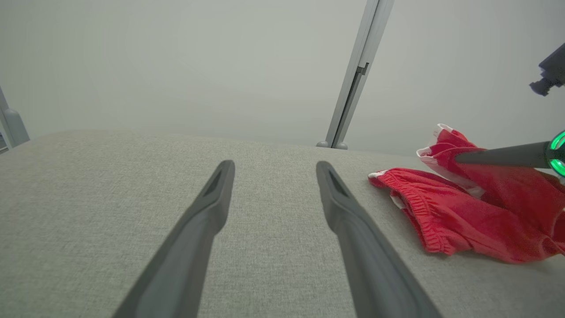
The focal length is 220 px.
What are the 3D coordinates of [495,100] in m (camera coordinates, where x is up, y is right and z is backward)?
(0.173, 0.723, -0.704)

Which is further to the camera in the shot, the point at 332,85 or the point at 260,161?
the point at 332,85

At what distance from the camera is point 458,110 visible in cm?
71.4

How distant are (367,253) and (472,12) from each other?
82.0 cm

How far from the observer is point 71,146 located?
0.31 meters

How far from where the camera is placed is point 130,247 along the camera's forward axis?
0.607 ft

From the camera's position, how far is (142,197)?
0.777ft

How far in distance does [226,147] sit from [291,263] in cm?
23.0

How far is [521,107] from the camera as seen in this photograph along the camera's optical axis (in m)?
0.72

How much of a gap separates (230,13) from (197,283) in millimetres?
612

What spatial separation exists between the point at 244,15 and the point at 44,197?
0.53 meters

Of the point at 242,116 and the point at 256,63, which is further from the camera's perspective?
the point at 242,116

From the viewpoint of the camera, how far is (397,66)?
24.80 inches

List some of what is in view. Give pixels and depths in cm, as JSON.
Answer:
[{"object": "gathered elastic waistband", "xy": [415, 199], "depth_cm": 23.8}]

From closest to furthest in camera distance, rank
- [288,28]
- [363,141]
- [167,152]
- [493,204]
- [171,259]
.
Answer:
[171,259]
[493,204]
[167,152]
[288,28]
[363,141]

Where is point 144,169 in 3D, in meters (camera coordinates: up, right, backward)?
(-0.023, -0.182, -0.281)

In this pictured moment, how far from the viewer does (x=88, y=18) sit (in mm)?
506

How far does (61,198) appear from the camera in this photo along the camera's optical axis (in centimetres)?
22.0
